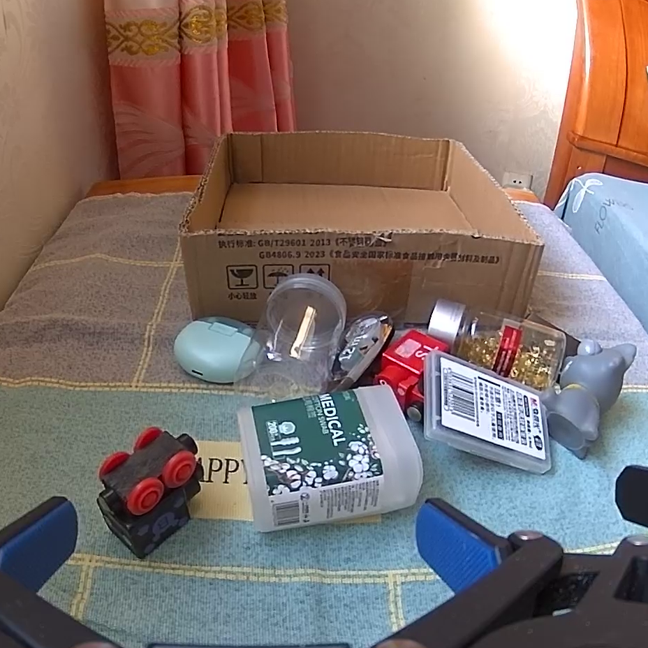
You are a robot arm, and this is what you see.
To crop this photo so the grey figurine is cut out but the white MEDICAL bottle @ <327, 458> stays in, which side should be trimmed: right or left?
right
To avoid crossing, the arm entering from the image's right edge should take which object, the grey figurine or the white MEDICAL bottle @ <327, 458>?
the grey figurine
